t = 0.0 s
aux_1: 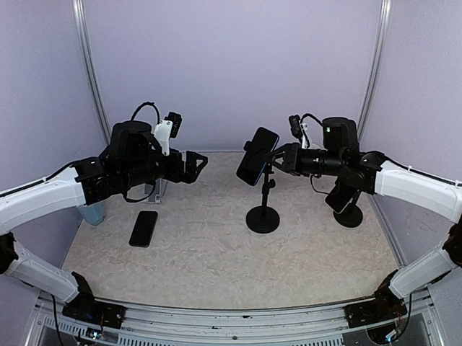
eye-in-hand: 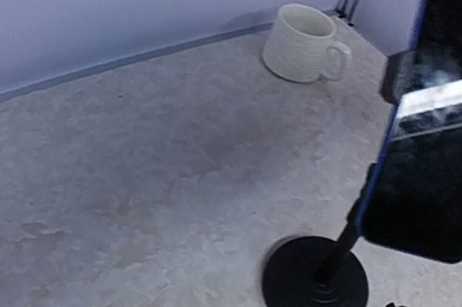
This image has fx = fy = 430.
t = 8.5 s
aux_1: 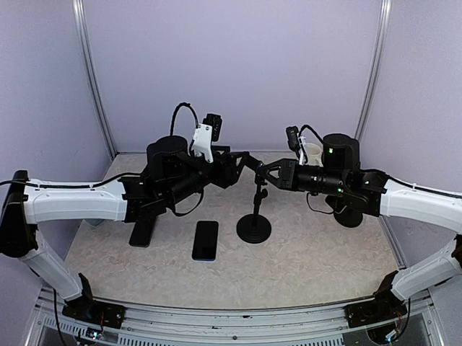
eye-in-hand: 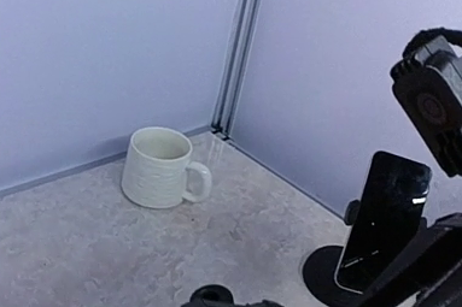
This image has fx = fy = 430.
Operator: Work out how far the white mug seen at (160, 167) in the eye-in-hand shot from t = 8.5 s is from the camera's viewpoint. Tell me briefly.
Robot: It's 578 mm away.
